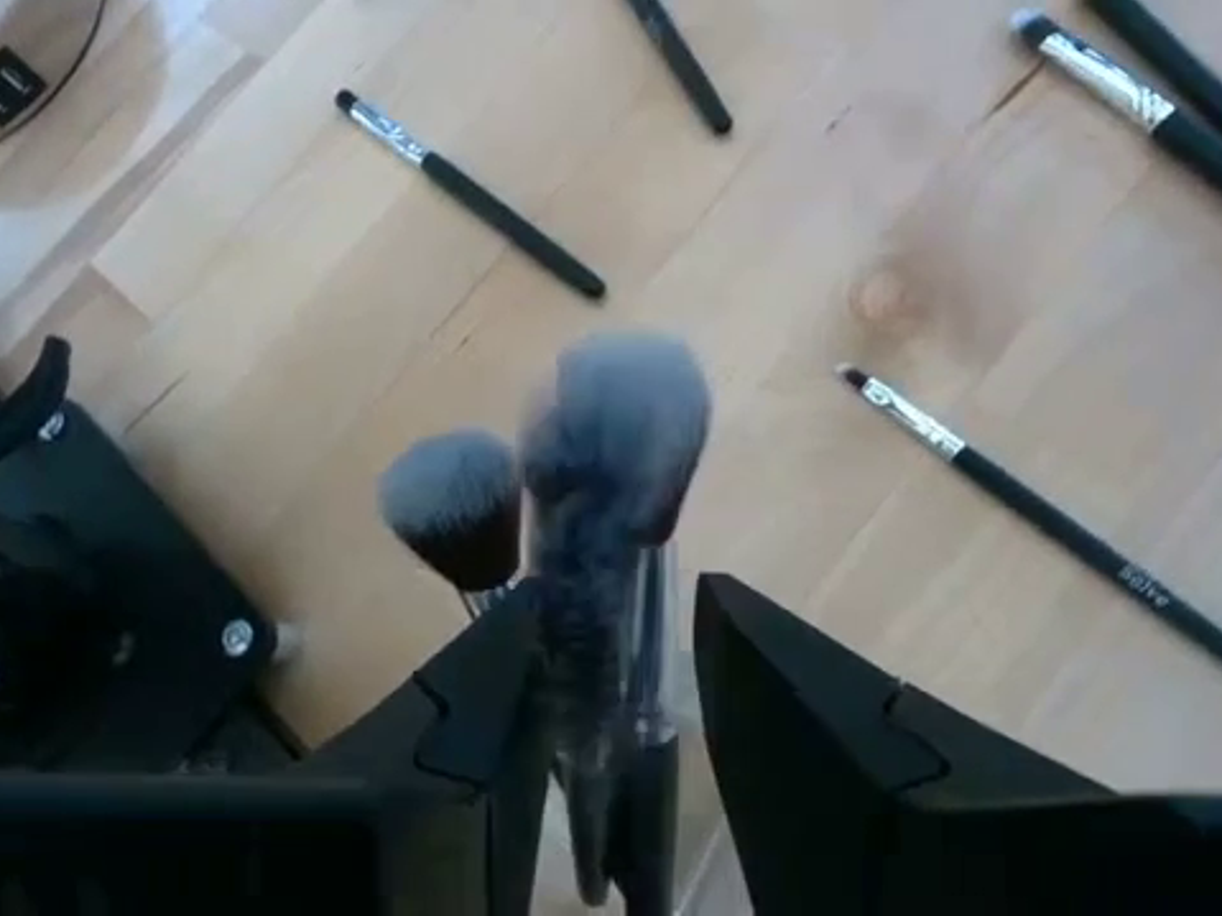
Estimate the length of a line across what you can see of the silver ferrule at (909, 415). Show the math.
True size ≈ 3.0 cm
Opposite edges: (864, 383), (959, 452)
Apparent size = √((959 − 864)² + (452 − 383)²) = 117 px
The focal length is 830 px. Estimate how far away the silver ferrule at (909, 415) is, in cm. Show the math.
Distance = focal length × true size / apparent size = 830 × 3.0 / 117 = 21.3 cm
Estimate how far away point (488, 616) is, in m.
0.090
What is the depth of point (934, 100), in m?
0.247
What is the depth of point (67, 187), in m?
0.331
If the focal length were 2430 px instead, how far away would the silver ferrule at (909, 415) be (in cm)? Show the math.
Distance = focal length × true size / apparent size = 2430 × 3.0 / 117 = 62.3 cm
